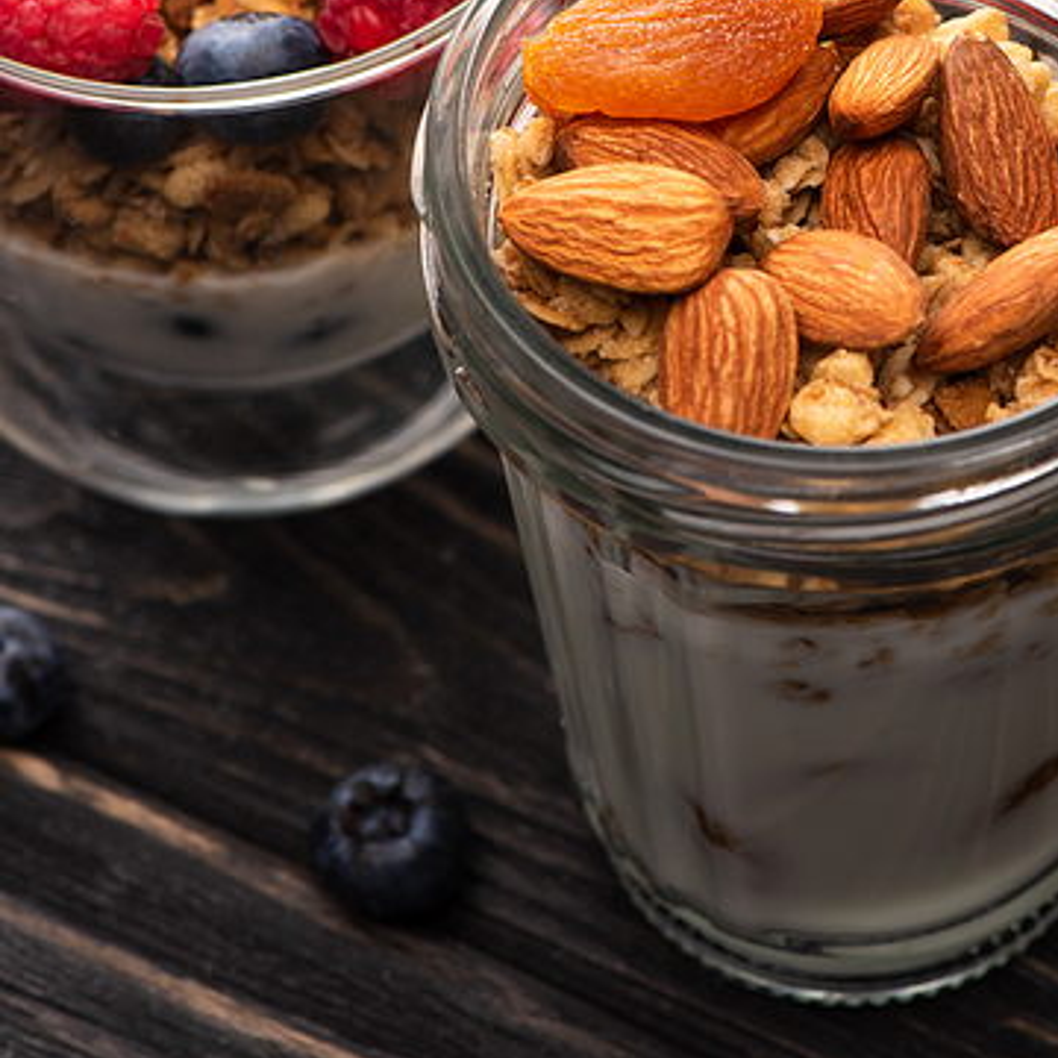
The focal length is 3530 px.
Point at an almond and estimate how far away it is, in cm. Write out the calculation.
Location: (624, 227)
Endpoints: (501, 216), (727, 236)
Size in the image = √((727 - 501)² + (236 - 216)²) = 227 px
Actual size ≈ 2.0 cm
Distance from the camera = focal length · actual size / size in the image = 3530 · 2.0 / 227 = 31.1 cm
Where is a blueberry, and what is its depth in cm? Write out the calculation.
Location: (392, 841)
Endpoints: (312, 868), (465, 815)
Size in the image = √((465 - 312)² + (868 - 815)²) = 162 px
Actual size ≈ 1.8 cm
Distance from the camera = focal length · actual size / size in the image = 3530 · 1.8 / 162 = 39.2 cm
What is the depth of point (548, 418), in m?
0.316
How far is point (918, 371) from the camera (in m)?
0.323
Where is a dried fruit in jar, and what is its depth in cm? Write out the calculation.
Location: (677, 42)
Endpoints: (524, 74), (821, 7)
Size in the image = √((821 - 524)² + (74 - 7)²) = 304 px
Actual size ≈ 2.8 cm
Distance from the camera = focal length · actual size / size in the image = 3530 · 2.8 / 304 = 32.5 cm
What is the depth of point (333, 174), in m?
0.377
